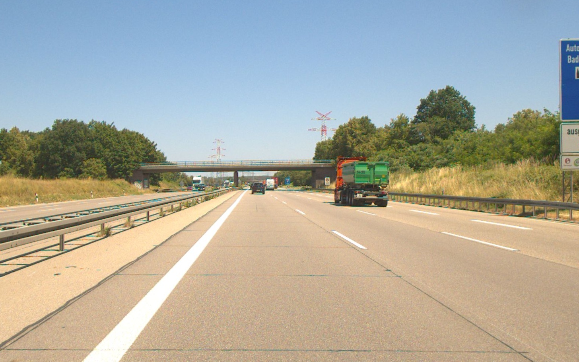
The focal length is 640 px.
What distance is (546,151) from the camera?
4787 cm

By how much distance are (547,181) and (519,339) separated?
35506mm

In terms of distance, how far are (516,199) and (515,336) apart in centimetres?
3159

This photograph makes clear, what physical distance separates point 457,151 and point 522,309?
6732 centimetres

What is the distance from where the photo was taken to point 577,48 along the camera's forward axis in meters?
33.6

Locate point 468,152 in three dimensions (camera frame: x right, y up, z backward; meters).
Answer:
(20.39, 3.15, -73.82)

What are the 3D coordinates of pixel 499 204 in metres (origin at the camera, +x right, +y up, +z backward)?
(13.23, -1.40, -40.93)

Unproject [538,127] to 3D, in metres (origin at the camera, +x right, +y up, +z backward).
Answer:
(22.28, 4.59, -58.20)

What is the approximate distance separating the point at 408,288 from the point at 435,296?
0.71 m

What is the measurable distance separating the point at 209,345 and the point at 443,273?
640 cm

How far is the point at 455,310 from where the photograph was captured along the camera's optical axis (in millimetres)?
7937

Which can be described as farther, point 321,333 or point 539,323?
point 539,323

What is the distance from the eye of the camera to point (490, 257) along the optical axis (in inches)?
550

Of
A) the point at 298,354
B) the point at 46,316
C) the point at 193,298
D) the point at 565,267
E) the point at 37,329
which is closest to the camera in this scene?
the point at 298,354

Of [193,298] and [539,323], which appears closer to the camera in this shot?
[539,323]

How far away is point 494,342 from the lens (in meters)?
6.44

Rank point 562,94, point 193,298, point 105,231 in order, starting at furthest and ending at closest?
point 562,94 > point 105,231 > point 193,298

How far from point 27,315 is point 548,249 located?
12.9m

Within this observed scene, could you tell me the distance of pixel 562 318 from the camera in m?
7.71

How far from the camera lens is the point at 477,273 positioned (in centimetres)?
1149

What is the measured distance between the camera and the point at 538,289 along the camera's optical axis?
31.9ft

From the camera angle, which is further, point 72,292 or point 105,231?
point 105,231

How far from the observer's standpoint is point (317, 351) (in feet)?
19.4
